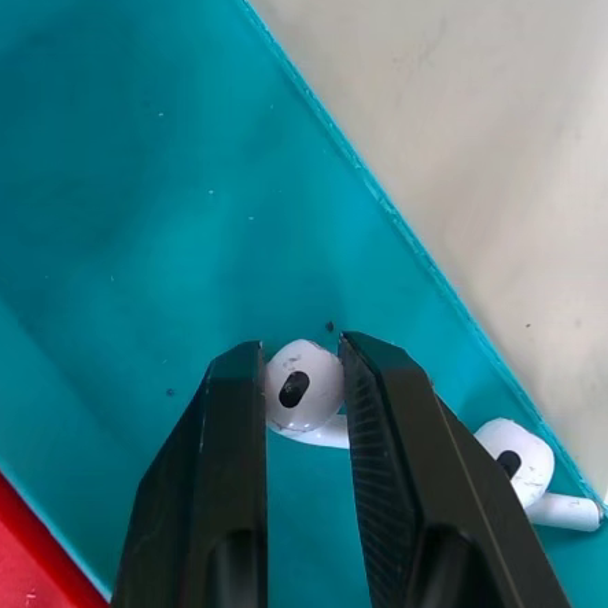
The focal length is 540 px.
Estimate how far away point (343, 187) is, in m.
0.121
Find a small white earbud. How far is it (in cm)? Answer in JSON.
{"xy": [304, 373], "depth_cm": 9.5}
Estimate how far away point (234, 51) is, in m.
0.116
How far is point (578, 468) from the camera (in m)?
0.127
